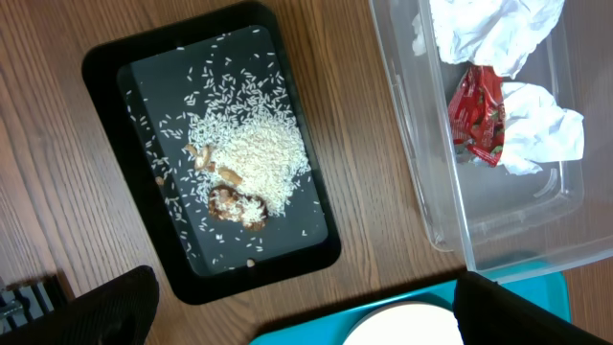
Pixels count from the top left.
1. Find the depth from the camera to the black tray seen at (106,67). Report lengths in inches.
12 inches
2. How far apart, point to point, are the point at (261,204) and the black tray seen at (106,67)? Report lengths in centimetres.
20 centimetres
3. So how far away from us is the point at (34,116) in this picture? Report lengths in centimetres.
32 centimetres
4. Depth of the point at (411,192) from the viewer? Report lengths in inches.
14 inches
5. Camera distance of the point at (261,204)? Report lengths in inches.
13 inches
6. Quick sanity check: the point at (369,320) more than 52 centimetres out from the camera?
no
